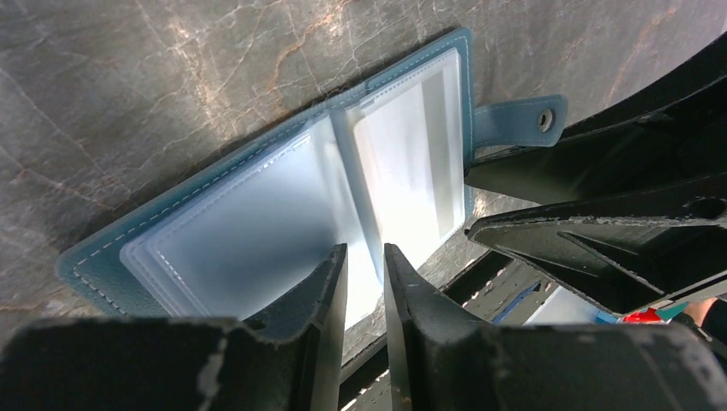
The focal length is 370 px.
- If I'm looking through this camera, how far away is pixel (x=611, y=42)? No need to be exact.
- 26 cm
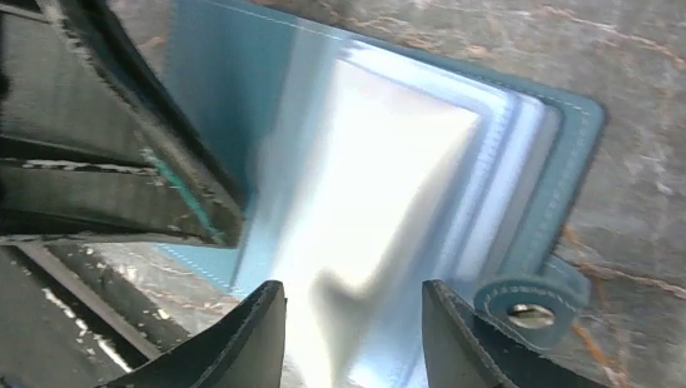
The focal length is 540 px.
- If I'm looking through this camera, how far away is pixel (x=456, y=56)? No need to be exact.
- 16 cm
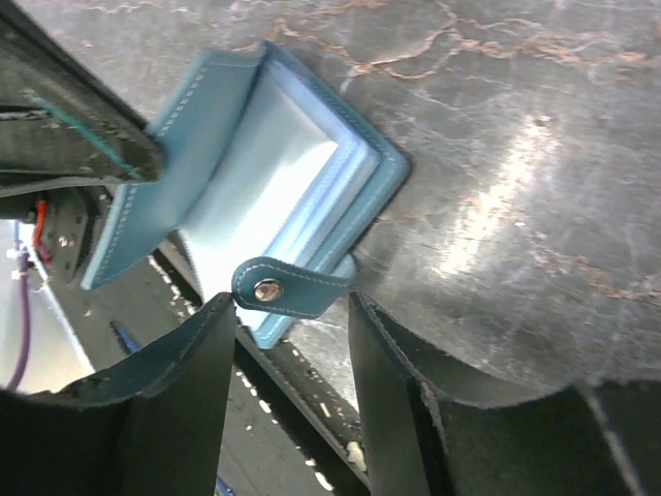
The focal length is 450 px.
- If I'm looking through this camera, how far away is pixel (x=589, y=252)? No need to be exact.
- 12 cm
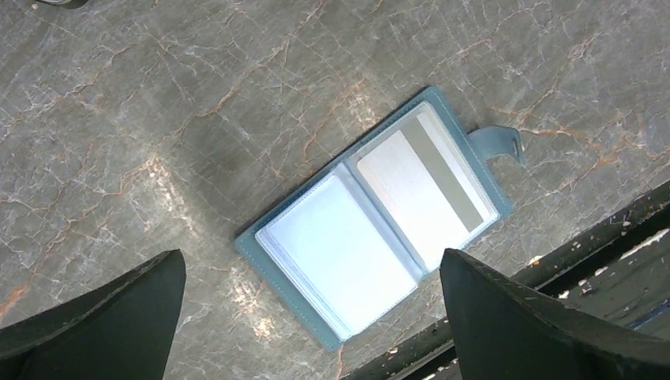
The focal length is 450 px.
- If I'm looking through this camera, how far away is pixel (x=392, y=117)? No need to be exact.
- 28 cm
